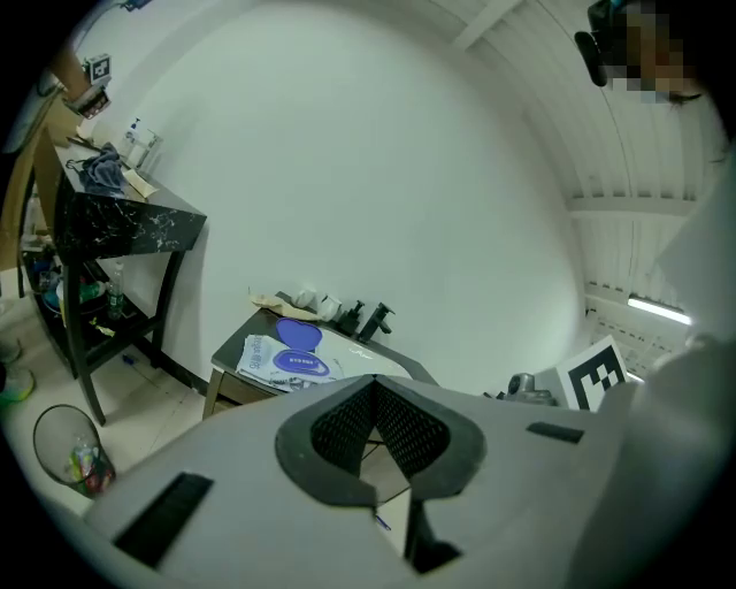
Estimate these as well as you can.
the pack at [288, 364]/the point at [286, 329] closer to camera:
The pack at [288, 364].
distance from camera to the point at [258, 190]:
20.8 inches.
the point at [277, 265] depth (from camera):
24.2 inches.
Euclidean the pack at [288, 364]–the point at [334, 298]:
15.6 inches.
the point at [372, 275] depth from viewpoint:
28.0 inches.
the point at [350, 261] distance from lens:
26.7 inches.
